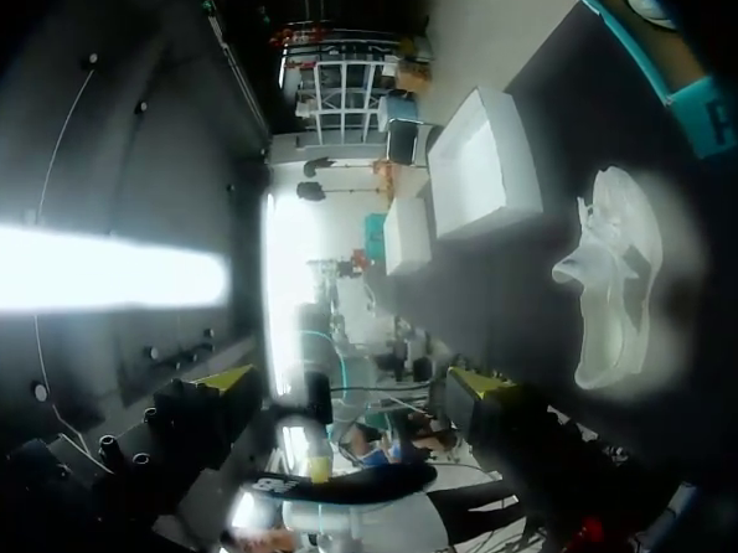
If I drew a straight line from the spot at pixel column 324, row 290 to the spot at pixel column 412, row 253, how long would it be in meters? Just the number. 0.81
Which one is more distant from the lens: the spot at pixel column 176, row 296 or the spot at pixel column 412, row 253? spot at pixel column 176, row 296
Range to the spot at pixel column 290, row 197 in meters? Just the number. 4.60
